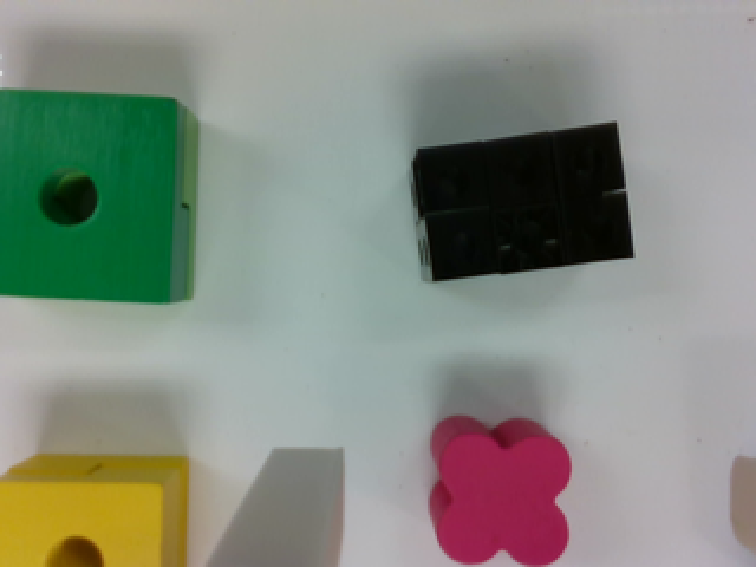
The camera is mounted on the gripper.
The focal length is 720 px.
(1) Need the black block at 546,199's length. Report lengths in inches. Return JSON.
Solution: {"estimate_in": 2.3}
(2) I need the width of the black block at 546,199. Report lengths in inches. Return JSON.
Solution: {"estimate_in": 1.5}
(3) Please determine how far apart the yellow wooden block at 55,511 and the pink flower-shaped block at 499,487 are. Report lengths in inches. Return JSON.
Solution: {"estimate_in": 5.1}
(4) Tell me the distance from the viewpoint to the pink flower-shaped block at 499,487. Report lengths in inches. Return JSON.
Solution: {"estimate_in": 8.6}
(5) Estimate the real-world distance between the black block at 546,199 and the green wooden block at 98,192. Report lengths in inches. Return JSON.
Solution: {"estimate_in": 5.1}
